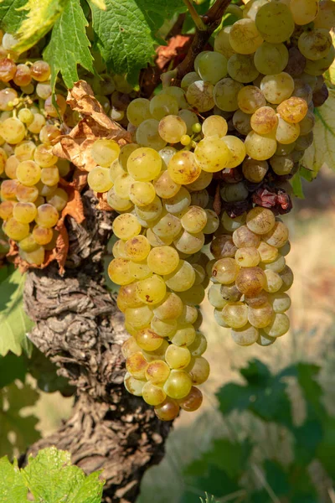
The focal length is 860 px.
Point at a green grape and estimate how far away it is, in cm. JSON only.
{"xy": [212, 154], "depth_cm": 37.7}
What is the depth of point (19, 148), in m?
0.476
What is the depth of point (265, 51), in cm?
38.1
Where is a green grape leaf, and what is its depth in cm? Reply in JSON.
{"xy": [60, 479], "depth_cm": 43.1}
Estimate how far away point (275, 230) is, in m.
0.411
